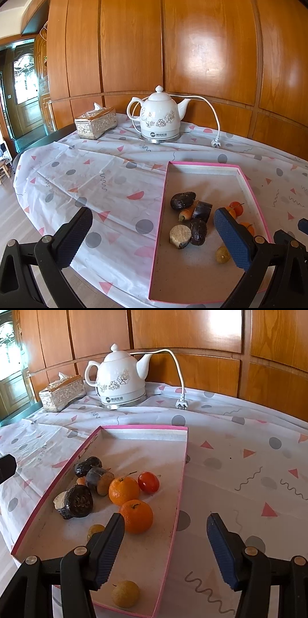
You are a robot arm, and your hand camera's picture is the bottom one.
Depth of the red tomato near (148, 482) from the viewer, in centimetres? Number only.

23.0

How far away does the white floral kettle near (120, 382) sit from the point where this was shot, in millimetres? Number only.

442

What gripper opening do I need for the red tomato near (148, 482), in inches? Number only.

1.1

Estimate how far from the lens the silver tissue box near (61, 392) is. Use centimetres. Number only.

54.2

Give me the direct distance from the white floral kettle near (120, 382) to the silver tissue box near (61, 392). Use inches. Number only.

11.4

